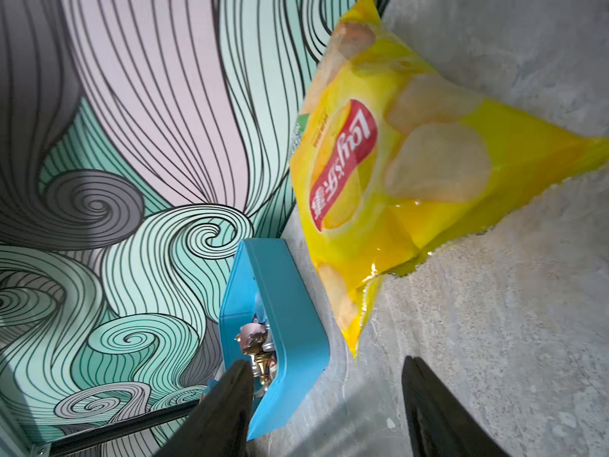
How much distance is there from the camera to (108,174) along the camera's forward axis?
29.9 cm

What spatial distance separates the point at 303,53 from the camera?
268 mm

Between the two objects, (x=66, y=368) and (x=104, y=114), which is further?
(x=66, y=368)

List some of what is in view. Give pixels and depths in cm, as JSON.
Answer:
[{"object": "yellow bag", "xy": [405, 158], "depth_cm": 12.1}, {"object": "desk", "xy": [524, 316], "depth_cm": 12.8}]

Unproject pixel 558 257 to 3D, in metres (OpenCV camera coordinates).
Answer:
(0.125, 0.013, 0.117)

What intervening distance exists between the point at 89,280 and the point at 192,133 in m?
0.273

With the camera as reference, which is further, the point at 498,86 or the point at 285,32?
the point at 285,32

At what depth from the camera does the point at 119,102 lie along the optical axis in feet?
0.836

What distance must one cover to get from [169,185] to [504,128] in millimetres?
340

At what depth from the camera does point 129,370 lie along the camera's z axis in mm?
609

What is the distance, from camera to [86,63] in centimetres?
22.9

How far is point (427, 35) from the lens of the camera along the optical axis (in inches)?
7.14

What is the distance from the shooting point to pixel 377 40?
0.547ft

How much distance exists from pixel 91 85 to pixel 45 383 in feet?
1.901

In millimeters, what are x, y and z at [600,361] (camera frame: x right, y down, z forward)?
(131, 55, 105)

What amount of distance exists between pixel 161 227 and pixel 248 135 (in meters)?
0.177

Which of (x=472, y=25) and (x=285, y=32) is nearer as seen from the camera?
(x=472, y=25)

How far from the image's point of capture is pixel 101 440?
0.743 meters
